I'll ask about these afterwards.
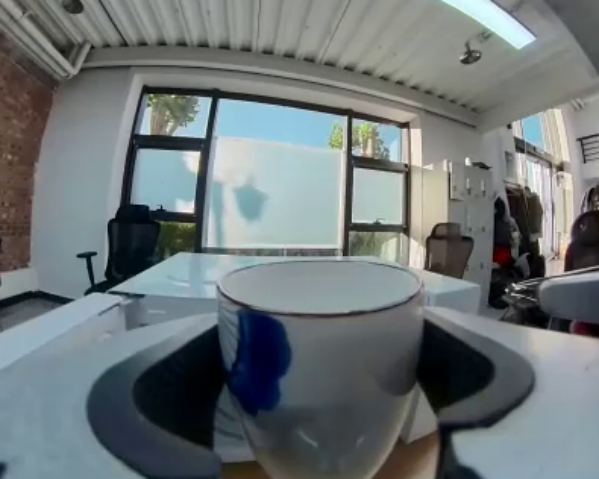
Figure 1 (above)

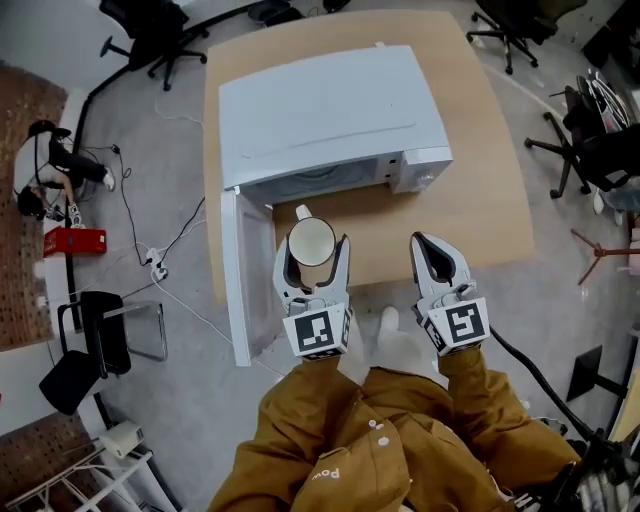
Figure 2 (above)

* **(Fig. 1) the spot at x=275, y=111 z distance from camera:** 247 centimetres.
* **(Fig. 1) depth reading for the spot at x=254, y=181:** 250 centimetres.
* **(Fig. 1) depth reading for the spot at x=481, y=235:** 232 centimetres.
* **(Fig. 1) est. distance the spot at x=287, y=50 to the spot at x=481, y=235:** 310 centimetres.
